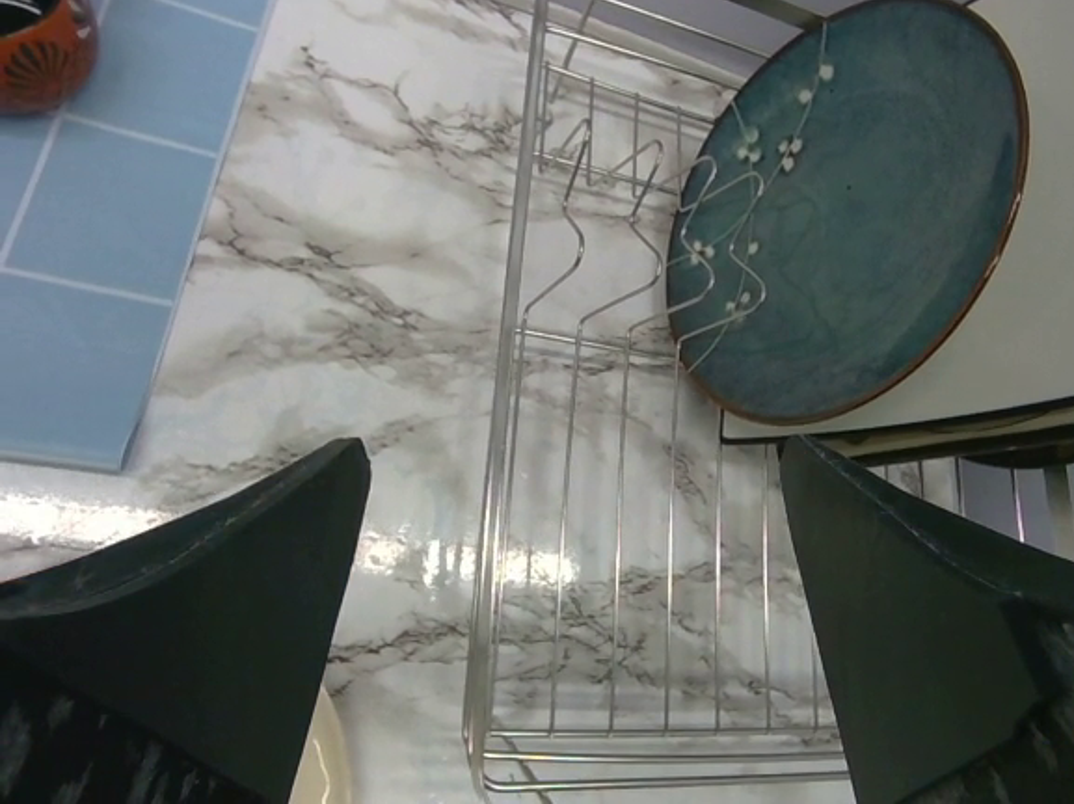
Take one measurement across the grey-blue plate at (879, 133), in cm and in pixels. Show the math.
True span: about 20.4 cm
Edges: (744, 415), (950, 3)
Span in pixels = sqrt((950 - 744)^2 + (415 - 3)^2) = 461 px
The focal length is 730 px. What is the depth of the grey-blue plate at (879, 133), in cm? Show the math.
Distance = focal length * true span / span in pixels = 730 * 20.4 / 461 = 32.3 cm
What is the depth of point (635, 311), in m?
0.442
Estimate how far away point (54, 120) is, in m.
0.347
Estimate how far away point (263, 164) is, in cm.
38.1
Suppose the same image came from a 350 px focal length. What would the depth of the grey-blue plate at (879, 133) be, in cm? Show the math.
Distance = focal length * true span / span in pixels = 350 * 20.4 / 461 = 15.5 cm
